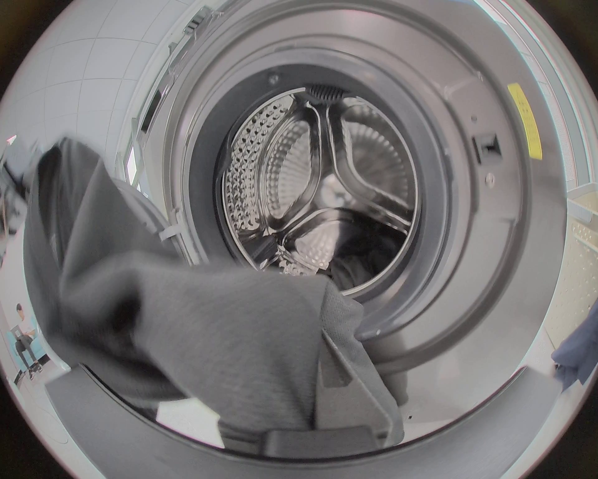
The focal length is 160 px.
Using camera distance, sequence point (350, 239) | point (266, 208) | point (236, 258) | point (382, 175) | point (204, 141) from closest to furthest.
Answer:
point (204, 141)
point (236, 258)
point (382, 175)
point (350, 239)
point (266, 208)

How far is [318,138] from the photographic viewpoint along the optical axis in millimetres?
378

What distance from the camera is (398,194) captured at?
0.343m

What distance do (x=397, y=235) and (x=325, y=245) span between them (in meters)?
0.201

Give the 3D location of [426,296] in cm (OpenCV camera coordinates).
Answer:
(10.6, 4.8, 10.9)

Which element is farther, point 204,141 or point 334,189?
point 334,189

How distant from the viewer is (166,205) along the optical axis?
0.252m

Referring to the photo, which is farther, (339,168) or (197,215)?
(339,168)

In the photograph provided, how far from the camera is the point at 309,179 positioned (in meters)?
0.414

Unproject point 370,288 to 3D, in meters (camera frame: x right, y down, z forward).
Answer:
(0.091, 0.064, 0.194)

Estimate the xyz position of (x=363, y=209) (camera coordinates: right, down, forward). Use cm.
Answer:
(15.5, -7.3, 38.1)

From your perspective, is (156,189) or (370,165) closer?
(156,189)

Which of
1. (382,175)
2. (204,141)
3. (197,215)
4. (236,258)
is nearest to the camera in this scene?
(204,141)

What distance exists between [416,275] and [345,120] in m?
0.401

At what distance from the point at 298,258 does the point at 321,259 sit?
3.11 inches

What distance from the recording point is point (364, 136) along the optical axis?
0.336 m

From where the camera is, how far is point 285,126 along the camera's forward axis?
411 mm

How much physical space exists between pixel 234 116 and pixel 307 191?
27.7 centimetres

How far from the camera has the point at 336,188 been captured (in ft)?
1.273

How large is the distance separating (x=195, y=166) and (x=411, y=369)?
382 mm

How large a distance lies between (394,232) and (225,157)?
401mm

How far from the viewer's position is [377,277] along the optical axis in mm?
202

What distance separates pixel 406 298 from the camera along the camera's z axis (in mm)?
117
